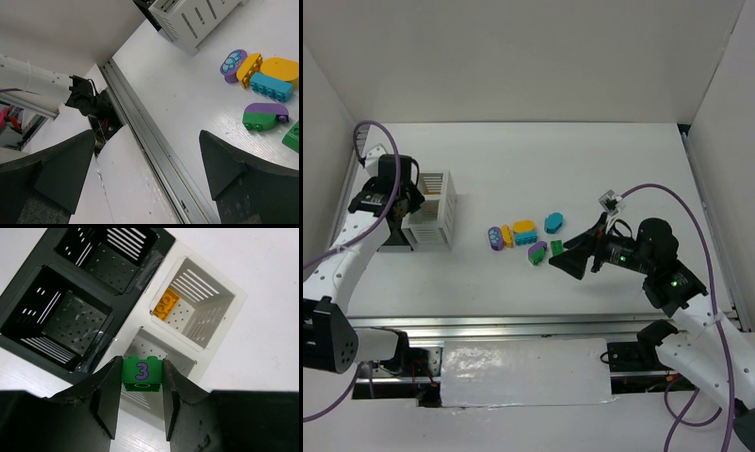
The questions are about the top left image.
L/R offset to the purple cap at pixel (267,108) from the tips?
right by 189 millimetres
What is the remaining forward travel for the fingers to reach the teal block at pixel (271,87)?
144 millimetres
Before grasping the yellow brick at pixel (249,69), does the gripper need to go left?
no
Which way should I jog the tool to line it up with the teal block at pixel (271,87), left or right?
right
